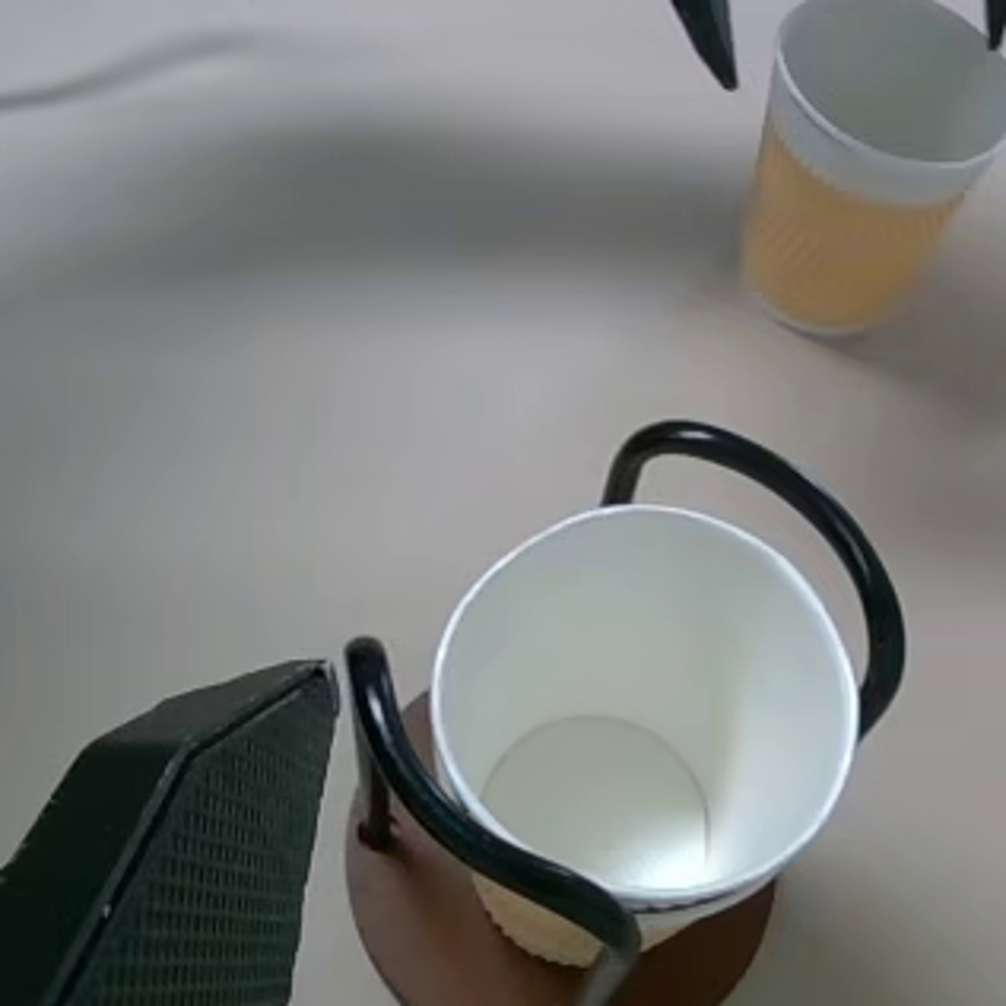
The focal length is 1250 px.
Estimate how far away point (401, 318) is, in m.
0.38
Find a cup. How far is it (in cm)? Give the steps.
Location: (890, 109)
Endpoints: (777, 314), (932, 5)
Size in pixels = √((932 - 777)² + (314 - 5)²) = 346 px
Real size ≈ 10.1 cm
Depth = focal length × real size / size in pixels = 1250 × 10.1 / 346 = 36.5 cm
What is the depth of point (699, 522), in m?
0.23
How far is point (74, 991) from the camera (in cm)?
6.0
